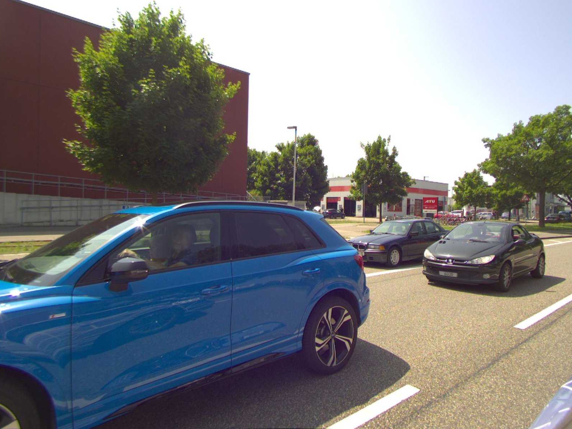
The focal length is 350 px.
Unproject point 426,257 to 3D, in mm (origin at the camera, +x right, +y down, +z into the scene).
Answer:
(3077, 917, 7762)

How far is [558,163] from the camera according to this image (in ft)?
98.2

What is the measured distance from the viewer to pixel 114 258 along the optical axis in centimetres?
370

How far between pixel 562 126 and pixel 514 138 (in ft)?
15.3

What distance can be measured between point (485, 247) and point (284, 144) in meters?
33.5

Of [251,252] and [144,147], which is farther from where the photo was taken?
[144,147]

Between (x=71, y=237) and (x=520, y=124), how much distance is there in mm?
37580

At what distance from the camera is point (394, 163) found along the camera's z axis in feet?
115

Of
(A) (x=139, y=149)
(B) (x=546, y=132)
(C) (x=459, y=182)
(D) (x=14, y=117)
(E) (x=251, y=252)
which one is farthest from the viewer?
(C) (x=459, y=182)

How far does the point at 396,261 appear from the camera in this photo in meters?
10.3

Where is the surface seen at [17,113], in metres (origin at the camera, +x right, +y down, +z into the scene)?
(-15.04, -5.46, 19.93)

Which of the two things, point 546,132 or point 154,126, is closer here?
point 154,126

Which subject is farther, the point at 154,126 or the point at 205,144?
the point at 205,144

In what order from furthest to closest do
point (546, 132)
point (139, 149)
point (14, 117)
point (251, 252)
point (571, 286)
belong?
point (546, 132) → point (14, 117) → point (139, 149) → point (571, 286) → point (251, 252)

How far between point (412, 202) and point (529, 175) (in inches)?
1278

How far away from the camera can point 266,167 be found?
126 ft

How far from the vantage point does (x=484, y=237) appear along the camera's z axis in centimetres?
894

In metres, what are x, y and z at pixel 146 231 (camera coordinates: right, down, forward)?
(-0.95, 0.11, 2.43)

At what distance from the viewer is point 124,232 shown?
2317 millimetres

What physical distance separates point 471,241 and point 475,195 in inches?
1870

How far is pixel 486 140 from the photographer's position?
3298 centimetres

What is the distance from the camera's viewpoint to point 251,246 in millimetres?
4049

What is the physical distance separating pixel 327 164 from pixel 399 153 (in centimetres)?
762
